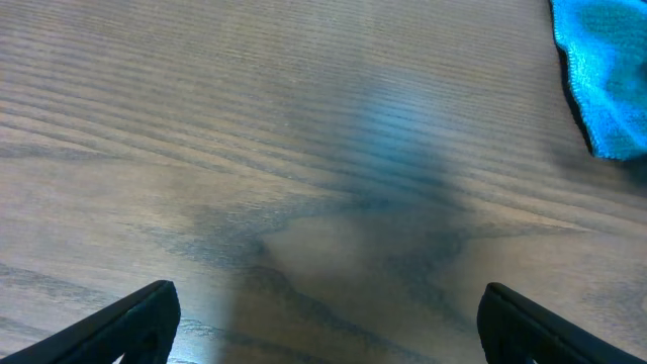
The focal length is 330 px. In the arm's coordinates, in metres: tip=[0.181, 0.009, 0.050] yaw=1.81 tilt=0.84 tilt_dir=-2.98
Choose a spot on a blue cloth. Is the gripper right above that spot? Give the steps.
Blue cloth: pixel (601, 25)
Spot straight below the gripper: (312, 304)
Offset right in the image ≈ 0.196 m
Offset up in the image ≈ 0.183 m
Image right, in the arm's axes = (cos(yaw), sin(yaw)) = (cos(1.81), sin(1.81)) = (-0.237, 0.972)
Image up, in the arm's axes = (-sin(yaw), cos(yaw)) = (-0.972, -0.237)
Move = offset right * image right + offset up * image up = 0.196 * (-0.237, 0.972) + 0.183 * (-0.972, -0.237) = (-0.224, 0.147) m
Target = tip + move = (0.181, 0.009) + (-0.224, 0.147) = (-0.043, 0.156) m
Distance to move = sqrt((-0.224)^2 + 0.147^2) = 0.268 m
Lined up (within 0.02 m)? 0.268 >= 0.02, so no
